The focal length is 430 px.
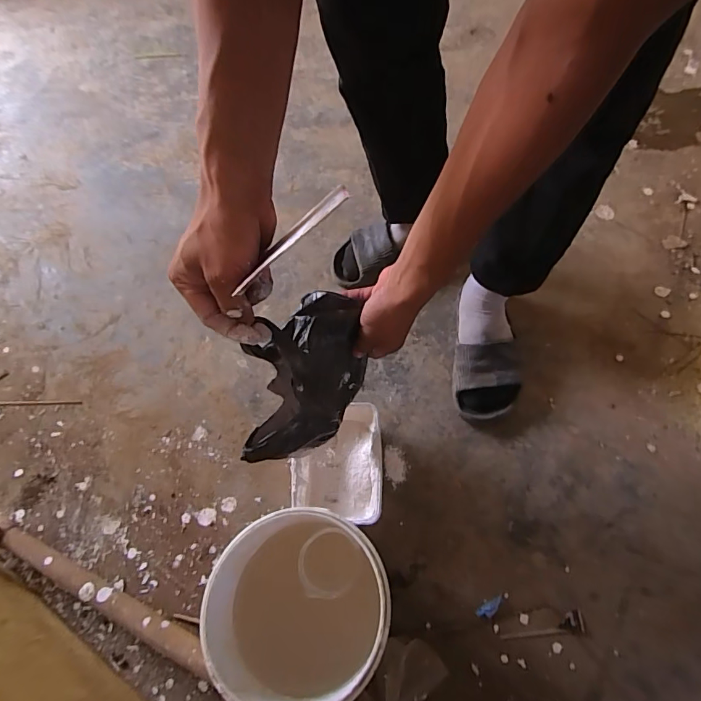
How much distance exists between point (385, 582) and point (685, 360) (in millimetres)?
610

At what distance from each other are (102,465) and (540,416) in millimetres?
686

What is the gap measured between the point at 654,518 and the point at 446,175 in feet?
1.823

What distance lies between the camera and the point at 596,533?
577 mm

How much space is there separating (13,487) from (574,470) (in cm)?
84.9

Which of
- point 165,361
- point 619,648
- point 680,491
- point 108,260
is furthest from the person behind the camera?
point 108,260

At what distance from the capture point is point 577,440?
2.100 feet

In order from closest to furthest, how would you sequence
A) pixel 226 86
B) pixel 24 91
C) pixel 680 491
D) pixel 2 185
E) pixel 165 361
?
pixel 226 86 → pixel 680 491 → pixel 165 361 → pixel 2 185 → pixel 24 91

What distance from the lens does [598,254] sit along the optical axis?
0.793m

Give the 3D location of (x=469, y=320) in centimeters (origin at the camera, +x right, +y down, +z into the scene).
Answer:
(19.0, -4.7, 67.4)

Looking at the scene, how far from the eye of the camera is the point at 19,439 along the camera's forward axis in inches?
28.52

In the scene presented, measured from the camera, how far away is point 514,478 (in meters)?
0.625

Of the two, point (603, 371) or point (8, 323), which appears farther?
point (8, 323)

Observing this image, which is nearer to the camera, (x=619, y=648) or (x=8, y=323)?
(x=619, y=648)

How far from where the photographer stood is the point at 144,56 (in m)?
1.195

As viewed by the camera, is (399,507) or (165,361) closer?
(399,507)

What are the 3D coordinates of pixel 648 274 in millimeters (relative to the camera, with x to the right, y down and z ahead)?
(542, -137, 759)

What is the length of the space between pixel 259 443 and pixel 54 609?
1.285ft

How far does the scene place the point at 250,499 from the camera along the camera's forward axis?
0.652m

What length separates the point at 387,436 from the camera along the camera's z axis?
0.672 metres

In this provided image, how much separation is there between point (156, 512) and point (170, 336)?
0.300 m

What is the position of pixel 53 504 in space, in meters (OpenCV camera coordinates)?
(-0.441, 0.231, 0.672)

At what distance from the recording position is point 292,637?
509 millimetres
